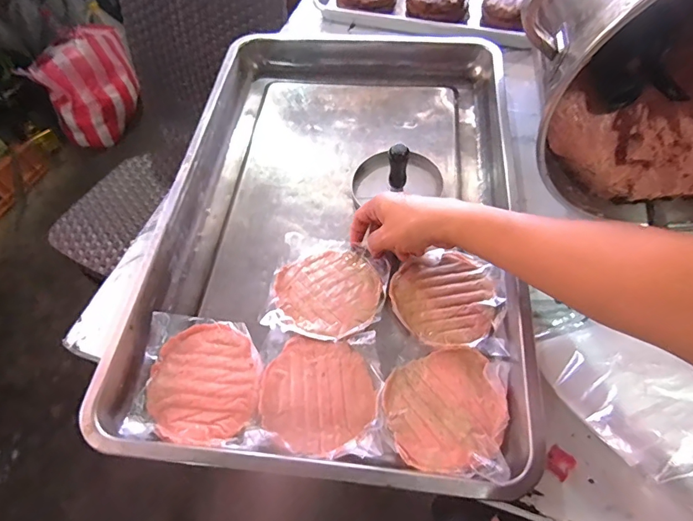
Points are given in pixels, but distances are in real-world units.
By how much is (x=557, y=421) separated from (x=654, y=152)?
11.79 inches

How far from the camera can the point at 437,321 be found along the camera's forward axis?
1.463 feet

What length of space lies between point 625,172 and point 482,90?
227 mm

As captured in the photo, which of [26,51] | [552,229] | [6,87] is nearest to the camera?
[552,229]

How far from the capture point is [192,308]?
0.492 meters

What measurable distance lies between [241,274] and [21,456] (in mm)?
1278

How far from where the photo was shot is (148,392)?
419 mm

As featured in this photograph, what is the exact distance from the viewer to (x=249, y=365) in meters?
0.426

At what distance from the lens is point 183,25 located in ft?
2.738

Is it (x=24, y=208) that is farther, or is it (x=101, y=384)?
(x=24, y=208)

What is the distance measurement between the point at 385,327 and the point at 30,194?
1.515 meters

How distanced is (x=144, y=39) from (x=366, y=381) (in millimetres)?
834

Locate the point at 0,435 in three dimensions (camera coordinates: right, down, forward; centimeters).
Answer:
(-101.4, 51.3, 129.0)

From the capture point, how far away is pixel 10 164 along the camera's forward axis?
4.651ft

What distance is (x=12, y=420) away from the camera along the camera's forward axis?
4.330 feet

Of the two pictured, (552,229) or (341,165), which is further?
(341,165)

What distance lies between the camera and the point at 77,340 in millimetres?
470

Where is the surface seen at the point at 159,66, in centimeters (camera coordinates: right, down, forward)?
(-38.5, -39.7, 90.4)

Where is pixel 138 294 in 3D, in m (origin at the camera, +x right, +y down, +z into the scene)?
(-0.208, 0.034, 0.442)

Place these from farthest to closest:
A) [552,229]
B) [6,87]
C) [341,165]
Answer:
[6,87], [341,165], [552,229]

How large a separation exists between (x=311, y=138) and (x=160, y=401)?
0.377 m

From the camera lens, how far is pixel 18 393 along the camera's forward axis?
4.429ft

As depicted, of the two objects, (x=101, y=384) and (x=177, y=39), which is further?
(x=177, y=39)
